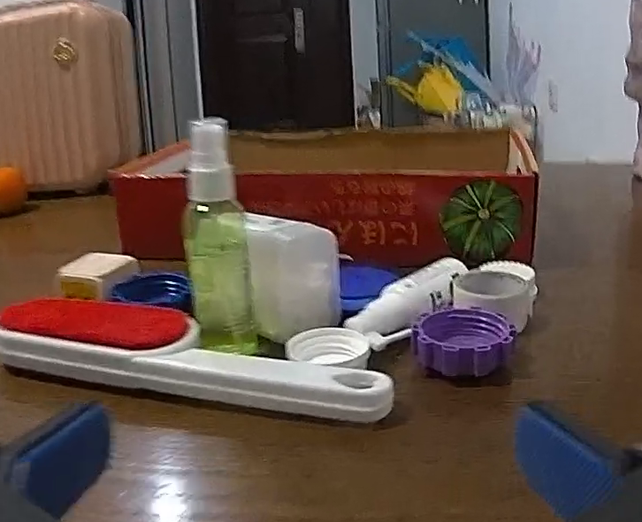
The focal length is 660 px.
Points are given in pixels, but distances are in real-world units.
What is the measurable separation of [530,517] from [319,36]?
493.3 cm

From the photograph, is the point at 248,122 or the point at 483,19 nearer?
the point at 483,19

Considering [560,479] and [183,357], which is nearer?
[560,479]

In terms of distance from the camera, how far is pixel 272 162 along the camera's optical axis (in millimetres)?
712

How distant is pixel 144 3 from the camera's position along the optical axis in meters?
3.957

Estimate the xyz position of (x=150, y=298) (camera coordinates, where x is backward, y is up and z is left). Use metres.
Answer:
(-0.410, -0.024, 0.108)

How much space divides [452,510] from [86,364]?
0.198m

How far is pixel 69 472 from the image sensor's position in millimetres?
115

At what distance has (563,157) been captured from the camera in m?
1.929

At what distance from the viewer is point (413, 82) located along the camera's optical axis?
9.817 feet

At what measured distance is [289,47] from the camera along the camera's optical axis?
485.9 cm

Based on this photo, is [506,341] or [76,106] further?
[76,106]

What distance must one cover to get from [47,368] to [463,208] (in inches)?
11.70

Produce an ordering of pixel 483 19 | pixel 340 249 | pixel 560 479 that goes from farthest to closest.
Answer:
pixel 483 19, pixel 340 249, pixel 560 479

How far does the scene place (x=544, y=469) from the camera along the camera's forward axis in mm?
127

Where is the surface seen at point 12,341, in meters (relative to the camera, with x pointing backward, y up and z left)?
(-0.336, -0.045, 0.171)

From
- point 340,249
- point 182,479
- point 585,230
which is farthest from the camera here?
point 585,230

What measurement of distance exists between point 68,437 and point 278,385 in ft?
0.600

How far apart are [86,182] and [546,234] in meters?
0.537

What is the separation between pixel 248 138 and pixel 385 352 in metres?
0.414

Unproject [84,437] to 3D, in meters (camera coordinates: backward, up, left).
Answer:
(-0.124, -0.036, 0.048)

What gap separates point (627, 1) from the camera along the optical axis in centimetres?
131.3

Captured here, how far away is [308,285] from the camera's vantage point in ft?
1.183
